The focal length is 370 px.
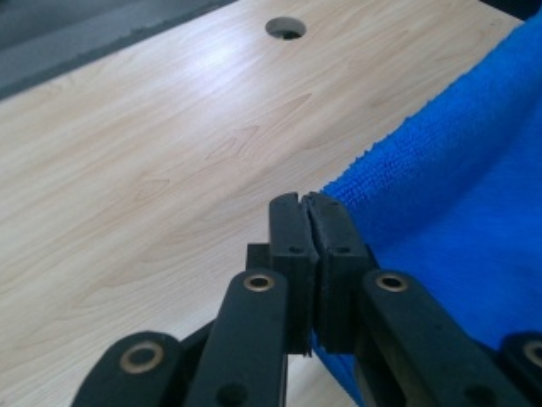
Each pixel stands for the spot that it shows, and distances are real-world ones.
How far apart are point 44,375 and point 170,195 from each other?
0.149 m

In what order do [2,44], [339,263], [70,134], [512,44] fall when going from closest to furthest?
[339,263]
[512,44]
[70,134]
[2,44]

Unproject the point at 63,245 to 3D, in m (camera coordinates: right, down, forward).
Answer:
(-0.156, 0.031, 0.274)

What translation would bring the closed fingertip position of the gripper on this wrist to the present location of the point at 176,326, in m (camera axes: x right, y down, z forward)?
(-0.071, 0.075, 0.131)

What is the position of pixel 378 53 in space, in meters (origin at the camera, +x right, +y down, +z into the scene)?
(0.123, -0.172, 0.421)

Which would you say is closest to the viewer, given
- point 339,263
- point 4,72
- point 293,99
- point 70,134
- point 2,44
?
point 339,263

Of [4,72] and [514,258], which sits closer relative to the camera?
[514,258]

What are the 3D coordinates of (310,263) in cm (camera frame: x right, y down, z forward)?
(0.9, 1.3, 7.9)

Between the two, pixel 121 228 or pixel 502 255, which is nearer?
pixel 502 255

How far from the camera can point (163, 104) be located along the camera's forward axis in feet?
1.187

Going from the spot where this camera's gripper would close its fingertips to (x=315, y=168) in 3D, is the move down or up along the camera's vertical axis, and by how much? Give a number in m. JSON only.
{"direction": "up", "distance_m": 0.038}

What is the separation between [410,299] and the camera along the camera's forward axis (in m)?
0.065

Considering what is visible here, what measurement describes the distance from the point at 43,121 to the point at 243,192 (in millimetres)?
207

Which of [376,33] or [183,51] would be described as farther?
[376,33]

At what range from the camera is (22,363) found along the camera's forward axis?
22.8 cm

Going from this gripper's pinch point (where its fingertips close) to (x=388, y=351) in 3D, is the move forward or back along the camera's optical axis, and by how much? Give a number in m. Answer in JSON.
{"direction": "back", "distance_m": 0.055}

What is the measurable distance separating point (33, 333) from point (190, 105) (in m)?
0.232

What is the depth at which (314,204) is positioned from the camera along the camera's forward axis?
105mm

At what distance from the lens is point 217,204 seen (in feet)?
0.983

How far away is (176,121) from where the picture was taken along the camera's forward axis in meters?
0.349

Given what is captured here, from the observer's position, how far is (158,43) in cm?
41.6

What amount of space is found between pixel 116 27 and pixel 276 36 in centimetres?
126.2

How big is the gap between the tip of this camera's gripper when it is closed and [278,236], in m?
0.027

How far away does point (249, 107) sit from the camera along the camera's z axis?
1.193 ft

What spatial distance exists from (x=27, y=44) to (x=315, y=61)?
55.24 inches

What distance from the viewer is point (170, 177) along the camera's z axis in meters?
0.313

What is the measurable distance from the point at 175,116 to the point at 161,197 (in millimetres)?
95
